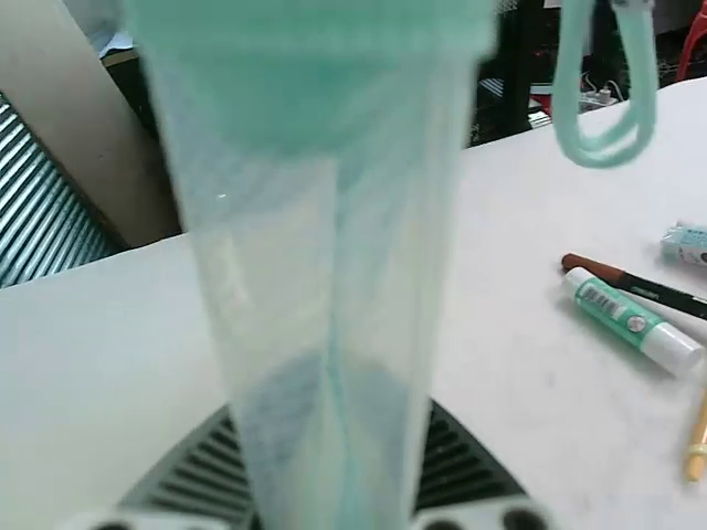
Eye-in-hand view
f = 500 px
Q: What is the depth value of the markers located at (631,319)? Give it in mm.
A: roughly 253 mm
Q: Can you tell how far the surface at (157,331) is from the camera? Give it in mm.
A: roughly 328 mm
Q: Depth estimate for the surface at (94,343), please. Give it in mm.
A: roughly 330 mm
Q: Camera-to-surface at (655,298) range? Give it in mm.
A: roughly 266 mm
